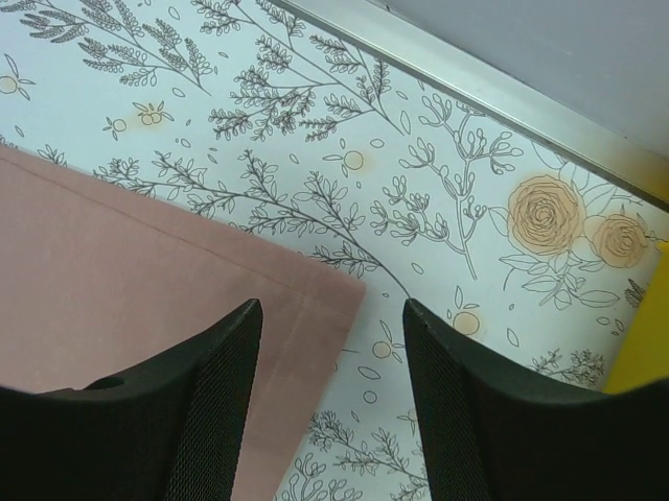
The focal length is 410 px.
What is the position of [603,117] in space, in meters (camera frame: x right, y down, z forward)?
(0.132, -0.068, 0.200)

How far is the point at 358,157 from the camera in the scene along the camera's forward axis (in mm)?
194

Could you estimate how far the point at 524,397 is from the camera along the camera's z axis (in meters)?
0.063

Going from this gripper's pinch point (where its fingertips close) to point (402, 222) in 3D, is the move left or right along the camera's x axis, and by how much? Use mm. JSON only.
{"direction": "right", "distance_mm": 34}

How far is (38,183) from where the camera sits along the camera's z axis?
18.3 cm

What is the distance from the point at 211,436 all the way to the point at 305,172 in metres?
0.129

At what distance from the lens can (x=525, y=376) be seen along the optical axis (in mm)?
79

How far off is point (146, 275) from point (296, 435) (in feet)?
0.331

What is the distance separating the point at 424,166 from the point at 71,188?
16.3cm

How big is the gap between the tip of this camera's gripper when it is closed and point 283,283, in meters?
0.047

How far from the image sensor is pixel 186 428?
0.250 ft

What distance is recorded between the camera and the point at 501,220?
0.198 metres

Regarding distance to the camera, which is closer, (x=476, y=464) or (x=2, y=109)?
(x=476, y=464)

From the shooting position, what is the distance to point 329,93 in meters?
0.193

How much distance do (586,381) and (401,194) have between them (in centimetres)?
13.0

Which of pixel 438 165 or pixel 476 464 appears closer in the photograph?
pixel 476 464

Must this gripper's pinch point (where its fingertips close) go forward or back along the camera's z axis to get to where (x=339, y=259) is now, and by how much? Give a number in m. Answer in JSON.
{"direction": "forward", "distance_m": 0.043}

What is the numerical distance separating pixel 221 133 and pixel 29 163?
8.6 cm

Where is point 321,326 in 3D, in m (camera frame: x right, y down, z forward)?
(-0.006, 0.033, 0.191)

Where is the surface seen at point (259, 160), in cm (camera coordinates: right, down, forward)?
(-3.5, -4.4, 19.0)

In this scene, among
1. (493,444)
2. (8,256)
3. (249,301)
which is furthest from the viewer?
(8,256)

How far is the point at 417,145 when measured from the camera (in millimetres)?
196

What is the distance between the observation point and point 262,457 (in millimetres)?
188

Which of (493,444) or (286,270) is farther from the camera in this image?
(286,270)

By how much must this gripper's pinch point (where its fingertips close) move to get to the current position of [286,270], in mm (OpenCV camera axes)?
(-21, -12, 41)

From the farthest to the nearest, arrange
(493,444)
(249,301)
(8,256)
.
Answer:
(8,256)
(249,301)
(493,444)

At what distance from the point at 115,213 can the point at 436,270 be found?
15.0 centimetres
